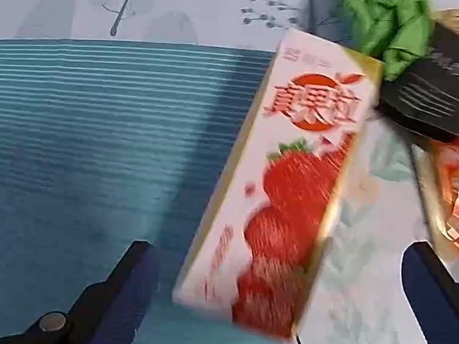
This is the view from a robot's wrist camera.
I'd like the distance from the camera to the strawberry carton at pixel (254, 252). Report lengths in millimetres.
137
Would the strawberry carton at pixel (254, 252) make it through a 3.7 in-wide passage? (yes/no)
Yes
